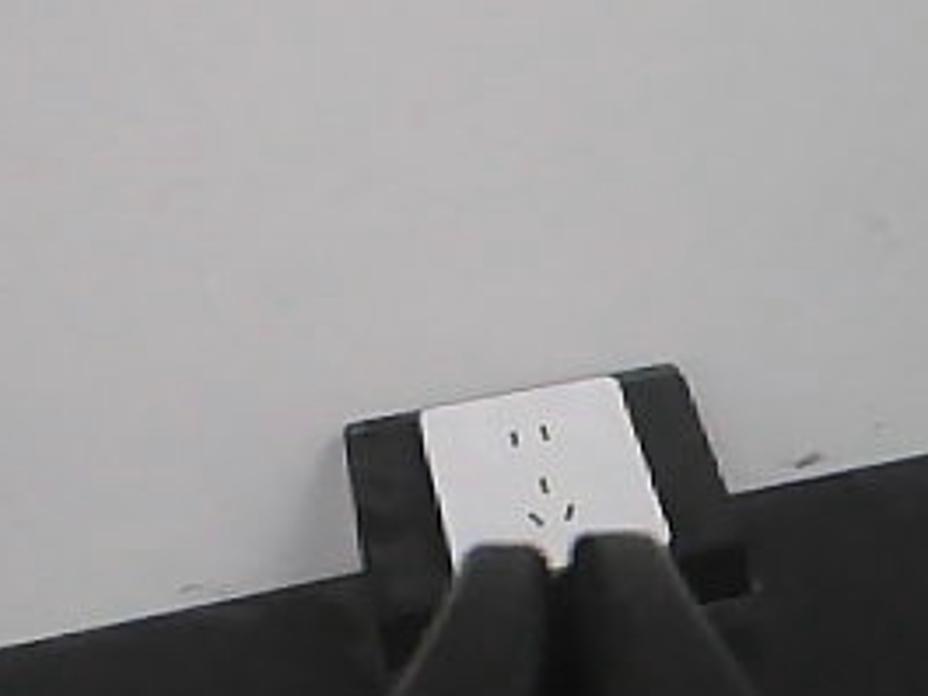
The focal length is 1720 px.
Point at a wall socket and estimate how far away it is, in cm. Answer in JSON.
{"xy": [534, 473], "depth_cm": 69.4}
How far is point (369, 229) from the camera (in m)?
0.71
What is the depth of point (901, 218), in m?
0.76
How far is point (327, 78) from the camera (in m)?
0.69
